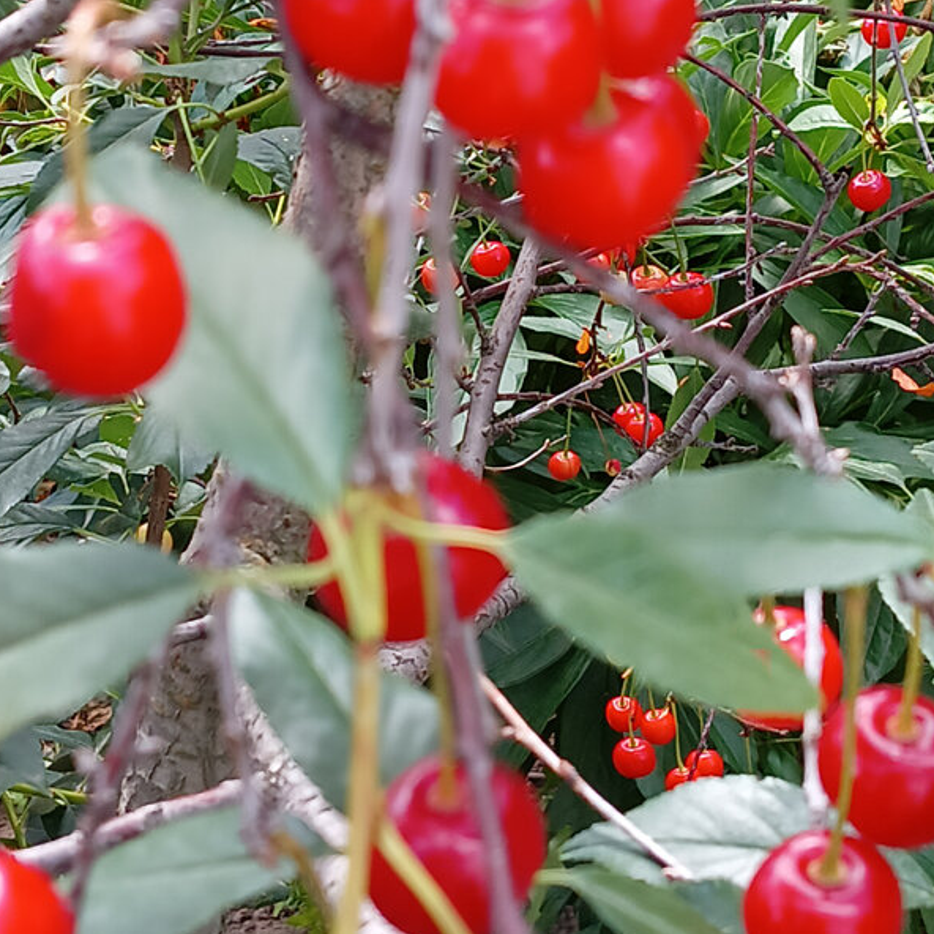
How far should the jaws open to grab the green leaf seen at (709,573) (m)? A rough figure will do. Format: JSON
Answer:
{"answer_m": 0.02}
